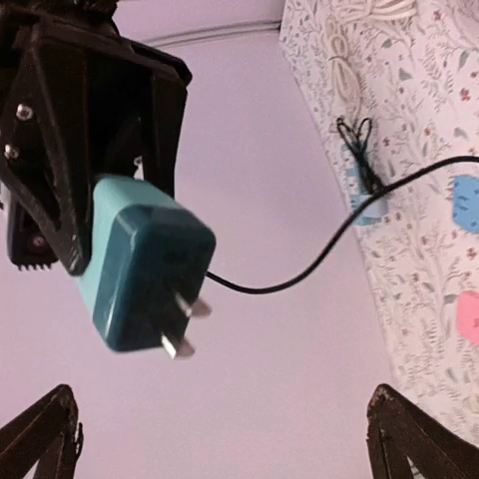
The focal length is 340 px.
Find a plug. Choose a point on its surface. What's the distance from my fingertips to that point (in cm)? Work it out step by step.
Where the fingertips would meet: at (222, 410), depth ≈ 9.3 cm
Plug: at (141, 281), depth ≈ 8.2 cm
Ahead = object depth - fingertip depth = 8.2 - 9.3 = -1.1 cm
Right of the fingertips ≈ -2.0 cm
Down from the fingertips ≈ -4.1 cm
Total distance = sqrt(ahead^2 + right^2 + down^2) = sqrt((-1.1)^2 + (-2.0)^2 + (-4.1)^2) = 4.7 cm
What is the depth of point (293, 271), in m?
0.69
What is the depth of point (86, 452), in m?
0.58
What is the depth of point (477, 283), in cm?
35.2
